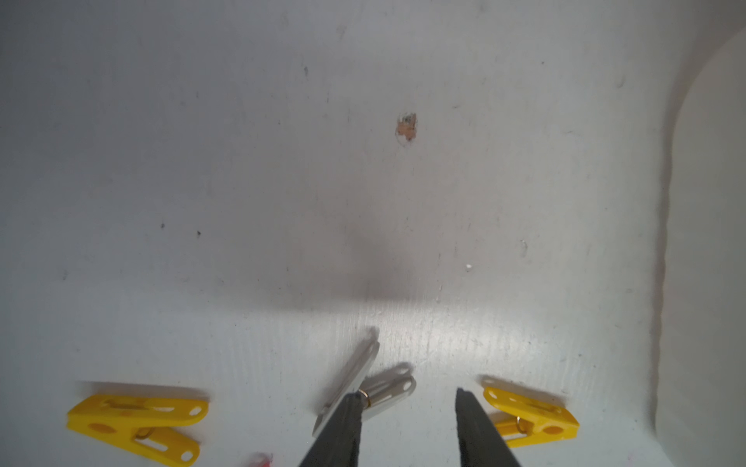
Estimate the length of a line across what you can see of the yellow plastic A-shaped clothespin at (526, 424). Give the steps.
Real size ≈ 2.6 cm
Opposite edges: (520, 446), (534, 399)
Apparent size = √((534 − 520)² + (446 − 399)²) = 49 px
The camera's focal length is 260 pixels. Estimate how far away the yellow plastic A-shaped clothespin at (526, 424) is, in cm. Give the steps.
Depth = focal length × real size ÷ apparent size = 260 × 2.6 ÷ 49 = 13.8 cm
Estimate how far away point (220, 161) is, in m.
0.111
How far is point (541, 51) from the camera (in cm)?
10.9
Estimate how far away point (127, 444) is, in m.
0.130
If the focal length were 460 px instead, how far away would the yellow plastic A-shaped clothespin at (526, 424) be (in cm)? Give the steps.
Depth = focal length × real size ÷ apparent size = 460 × 2.6 ÷ 49 = 24.4 cm
